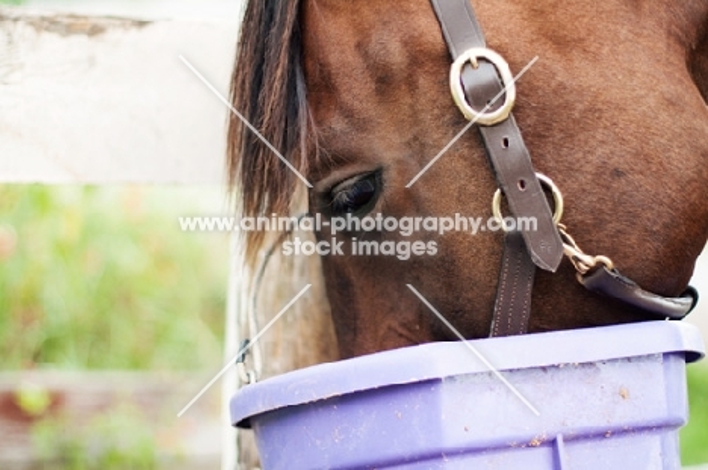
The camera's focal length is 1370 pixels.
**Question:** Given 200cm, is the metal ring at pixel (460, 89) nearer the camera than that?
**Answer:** Yes.

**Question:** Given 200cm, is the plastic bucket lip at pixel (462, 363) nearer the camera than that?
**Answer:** Yes.

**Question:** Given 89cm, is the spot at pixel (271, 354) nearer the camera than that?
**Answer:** No.

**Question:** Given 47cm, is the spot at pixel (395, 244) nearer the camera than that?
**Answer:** No.

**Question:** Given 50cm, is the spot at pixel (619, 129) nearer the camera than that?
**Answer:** No.

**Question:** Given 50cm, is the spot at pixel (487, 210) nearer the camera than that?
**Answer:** No.

